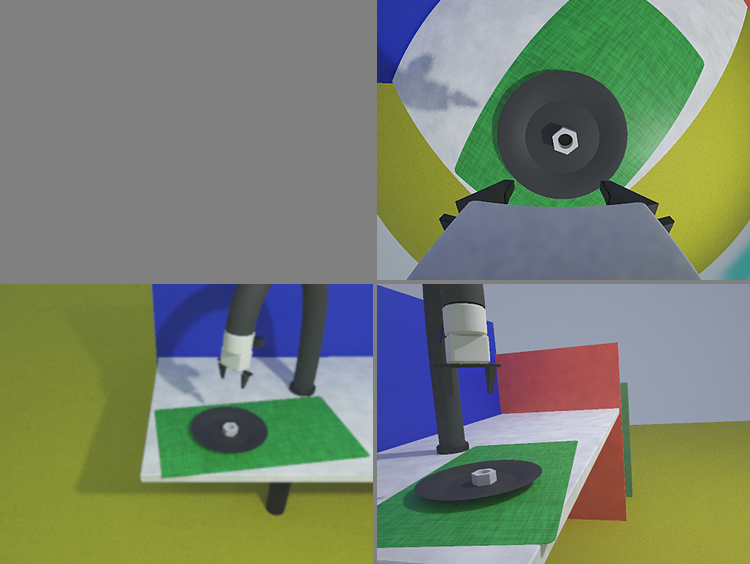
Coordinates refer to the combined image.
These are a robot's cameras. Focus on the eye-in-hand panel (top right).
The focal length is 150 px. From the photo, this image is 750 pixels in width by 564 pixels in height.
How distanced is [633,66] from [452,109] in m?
0.367

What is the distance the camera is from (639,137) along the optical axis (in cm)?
27.0

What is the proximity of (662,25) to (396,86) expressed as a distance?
0.711m

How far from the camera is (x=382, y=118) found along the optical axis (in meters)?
0.886

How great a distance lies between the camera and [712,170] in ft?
3.203

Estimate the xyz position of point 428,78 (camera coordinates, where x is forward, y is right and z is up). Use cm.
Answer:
(24.3, -31.7, 15.0)

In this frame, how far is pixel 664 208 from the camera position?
104.2cm

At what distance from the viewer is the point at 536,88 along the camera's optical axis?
0.241 meters

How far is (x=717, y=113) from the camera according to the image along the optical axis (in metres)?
0.869

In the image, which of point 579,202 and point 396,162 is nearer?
point 579,202

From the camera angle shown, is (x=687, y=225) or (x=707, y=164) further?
(x=687, y=225)

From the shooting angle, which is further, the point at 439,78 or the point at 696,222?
the point at 696,222

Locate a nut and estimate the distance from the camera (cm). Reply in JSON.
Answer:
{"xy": [564, 148], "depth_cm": 25.6}

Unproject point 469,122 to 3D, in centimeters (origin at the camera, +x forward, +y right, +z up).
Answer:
(26.6, -18.6, 3.7)

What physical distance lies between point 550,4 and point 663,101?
28.8cm

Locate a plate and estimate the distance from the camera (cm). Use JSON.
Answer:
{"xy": [546, 116], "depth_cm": 26.0}

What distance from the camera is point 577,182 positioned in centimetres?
27.7

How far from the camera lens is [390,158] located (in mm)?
987

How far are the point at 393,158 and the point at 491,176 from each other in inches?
76.43
